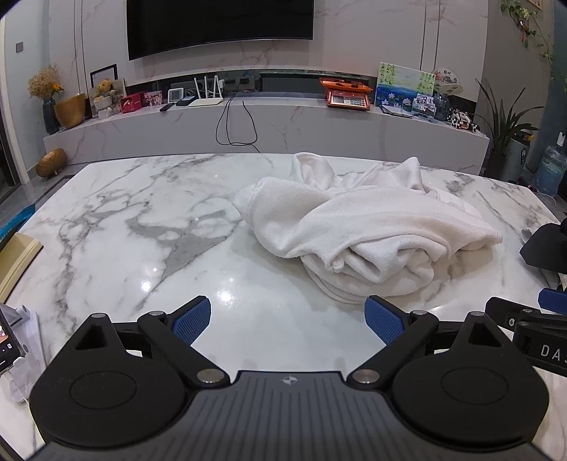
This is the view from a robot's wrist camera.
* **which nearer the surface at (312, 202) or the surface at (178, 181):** the surface at (312, 202)
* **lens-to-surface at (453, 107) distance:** 1351 mm
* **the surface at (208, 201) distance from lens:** 363 mm
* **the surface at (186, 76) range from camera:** 1424 mm
